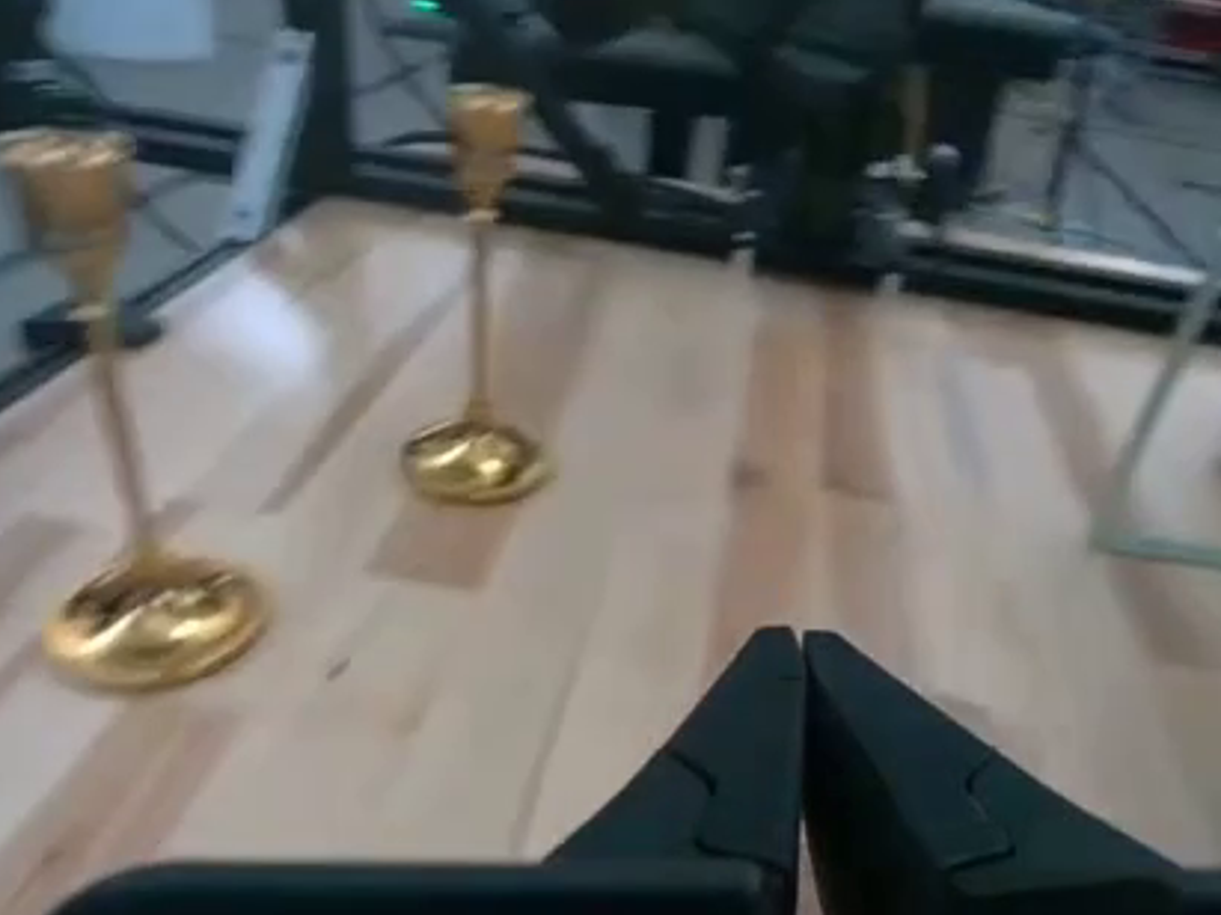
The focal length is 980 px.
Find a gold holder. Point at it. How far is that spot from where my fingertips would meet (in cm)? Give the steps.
Where the fingertips would meet: pixel (803, 674), depth ≈ 10.9 cm
Gold holder: pixel (473, 456), depth ≈ 42.3 cm
Ahead = object depth - fingertip depth = 42.3 - 10.9 = 31.4 cm
Right of the fingertips ≈ -11.3 cm
Down from the fingertips ≈ -4.1 cm
Total distance = sqrt(ahead^2 + right^2 + down^2) = sqrt(31.4^2 + (-11.3)^2 + (-4.1)^2) = 33.6 cm
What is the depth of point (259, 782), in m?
0.282
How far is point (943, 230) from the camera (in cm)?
76.1
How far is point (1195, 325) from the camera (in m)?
0.388
